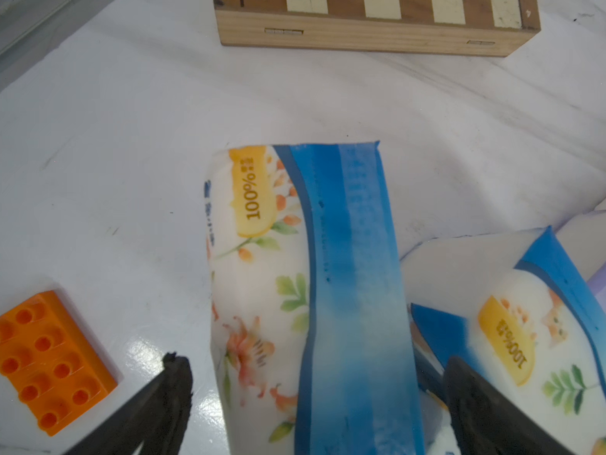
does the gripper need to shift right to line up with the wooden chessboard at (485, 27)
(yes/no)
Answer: yes
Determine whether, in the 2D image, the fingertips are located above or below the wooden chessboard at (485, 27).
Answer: below
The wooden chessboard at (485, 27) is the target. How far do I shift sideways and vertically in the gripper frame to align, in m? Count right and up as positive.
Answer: (0.121, 0.123)
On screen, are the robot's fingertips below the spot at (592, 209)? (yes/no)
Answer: yes
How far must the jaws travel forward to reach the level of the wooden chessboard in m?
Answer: 0.167
